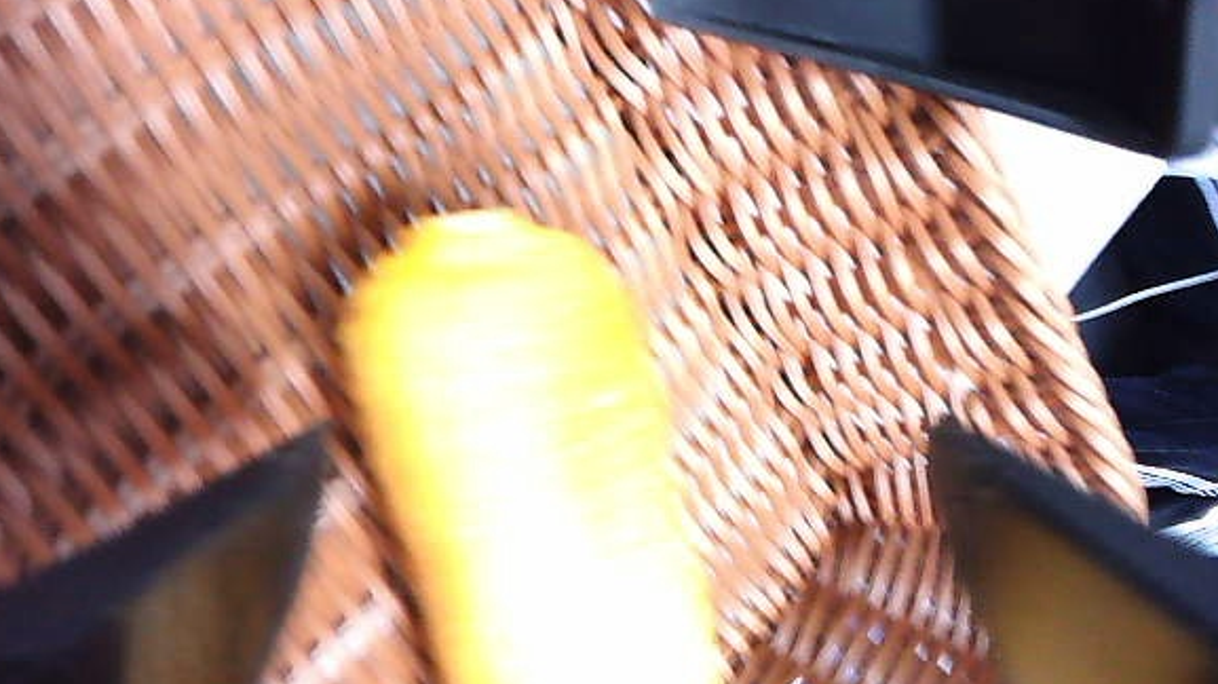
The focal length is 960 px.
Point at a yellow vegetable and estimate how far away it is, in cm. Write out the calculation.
Position in the image: (509, 391)
Opposite edges: (399, 528), (671, 470)
Span in the image = √((671 − 399)² + (528 − 470)²) = 278 px
True span ≈ 5.6 cm
Distance = focal length × true span / span in the image = 960 × 5.6 / 278 = 19.3 cm
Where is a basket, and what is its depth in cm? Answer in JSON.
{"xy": [288, 3], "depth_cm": 18.4}
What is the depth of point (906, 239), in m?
0.205
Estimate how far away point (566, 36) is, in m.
0.202
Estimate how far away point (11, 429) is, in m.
0.164
